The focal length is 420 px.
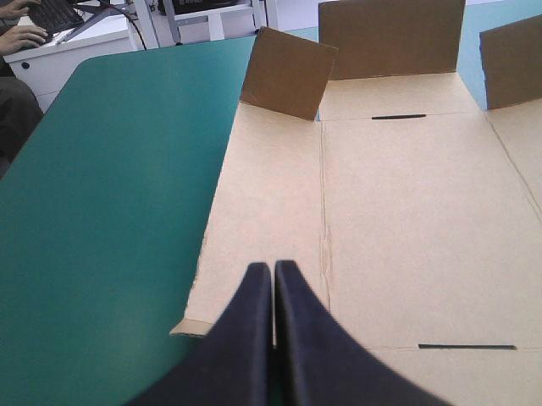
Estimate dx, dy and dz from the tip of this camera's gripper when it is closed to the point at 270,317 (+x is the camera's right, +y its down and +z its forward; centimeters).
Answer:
(-0.1, -0.1, -2.4)

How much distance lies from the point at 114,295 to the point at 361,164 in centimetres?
25.7

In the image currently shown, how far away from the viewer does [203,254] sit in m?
0.325

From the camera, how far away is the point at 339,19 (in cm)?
50.7

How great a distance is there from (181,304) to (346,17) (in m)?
0.381

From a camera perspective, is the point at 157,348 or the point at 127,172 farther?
the point at 127,172

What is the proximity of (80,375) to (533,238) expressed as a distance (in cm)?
34.9

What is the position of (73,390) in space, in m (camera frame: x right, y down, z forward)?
(-0.129, 0.139, 0.281)

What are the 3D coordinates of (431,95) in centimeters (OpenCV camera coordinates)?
(19.7, -10.5, 50.5)

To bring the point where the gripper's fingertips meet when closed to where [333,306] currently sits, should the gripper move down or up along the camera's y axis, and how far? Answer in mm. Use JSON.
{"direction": "down", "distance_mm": 60}

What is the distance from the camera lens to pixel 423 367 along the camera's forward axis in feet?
0.877

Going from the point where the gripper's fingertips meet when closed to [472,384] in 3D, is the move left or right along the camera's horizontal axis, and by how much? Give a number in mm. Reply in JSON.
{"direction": "right", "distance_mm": 122}

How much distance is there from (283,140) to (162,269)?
0.187m

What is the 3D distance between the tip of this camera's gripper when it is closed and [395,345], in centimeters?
19.6

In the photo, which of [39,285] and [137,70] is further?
[137,70]

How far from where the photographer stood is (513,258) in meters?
0.321

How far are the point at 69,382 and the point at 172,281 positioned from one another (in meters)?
0.096

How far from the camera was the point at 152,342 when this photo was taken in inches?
11.82

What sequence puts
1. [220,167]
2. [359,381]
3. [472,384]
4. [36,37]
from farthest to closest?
[36,37] > [220,167] > [472,384] > [359,381]

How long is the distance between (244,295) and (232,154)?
32.4 centimetres

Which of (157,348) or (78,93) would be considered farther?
(78,93)

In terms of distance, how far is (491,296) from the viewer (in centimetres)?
29.9

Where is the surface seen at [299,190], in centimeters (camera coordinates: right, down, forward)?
(3.0, 0.8, 39.7)

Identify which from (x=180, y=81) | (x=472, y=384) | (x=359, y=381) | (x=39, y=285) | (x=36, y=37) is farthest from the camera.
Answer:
(x=36, y=37)

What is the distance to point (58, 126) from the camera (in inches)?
21.55

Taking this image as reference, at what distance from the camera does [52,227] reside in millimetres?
402

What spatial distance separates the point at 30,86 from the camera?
141.0cm
